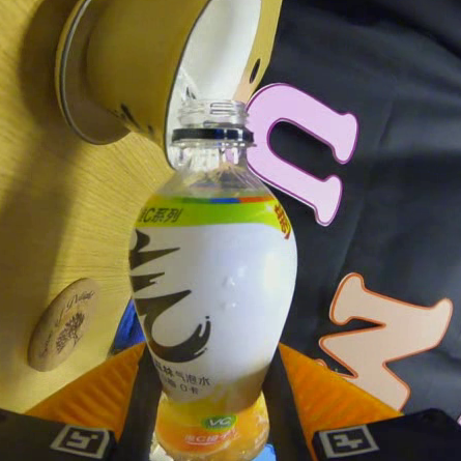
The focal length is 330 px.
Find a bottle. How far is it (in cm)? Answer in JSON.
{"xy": [211, 236], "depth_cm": 10.7}
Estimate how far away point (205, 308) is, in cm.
10.5
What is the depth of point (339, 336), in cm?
63.0
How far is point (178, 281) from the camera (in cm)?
10.6
